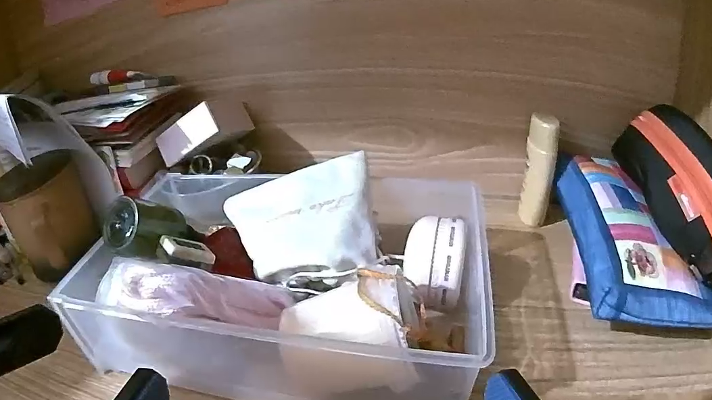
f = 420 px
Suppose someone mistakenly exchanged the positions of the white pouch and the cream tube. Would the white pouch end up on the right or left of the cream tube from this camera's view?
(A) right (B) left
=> (A) right
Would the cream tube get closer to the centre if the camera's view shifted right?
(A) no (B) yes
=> (B) yes
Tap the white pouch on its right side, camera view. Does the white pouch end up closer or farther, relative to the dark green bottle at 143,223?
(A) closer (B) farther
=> (A) closer
